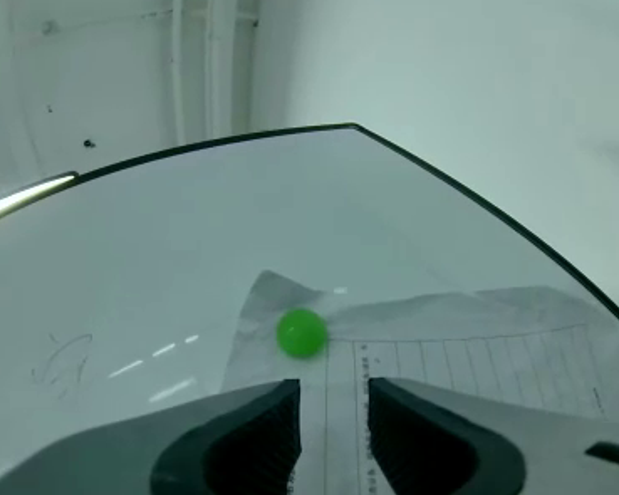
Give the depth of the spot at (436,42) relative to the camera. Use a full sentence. In this image, the depth of the spot at (436,42) is roughly 67.6 cm.
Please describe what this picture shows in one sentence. A gripper's two dark fingers point toward a round green object at the edge of a creased, lined sheet of paper on a glossy white surface with a dark edge, with pale walls or floor beyond.
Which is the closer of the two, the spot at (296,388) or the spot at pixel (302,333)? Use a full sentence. The nearer to the camera, of the spot at (296,388) and the spot at pixel (302,333), is the spot at (296,388).
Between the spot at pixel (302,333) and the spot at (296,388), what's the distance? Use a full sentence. In the real scene, the spot at pixel (302,333) and the spot at (296,388) are separated by 4.9 cm, point to point.
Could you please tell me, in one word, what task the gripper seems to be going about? Grasping
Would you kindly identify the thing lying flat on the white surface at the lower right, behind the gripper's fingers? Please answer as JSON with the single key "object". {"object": "sheet of paper"}
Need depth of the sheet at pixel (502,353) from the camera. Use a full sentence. Relative to the camera, the sheet at pixel (502,353) sits at a depth of 13.5 cm.
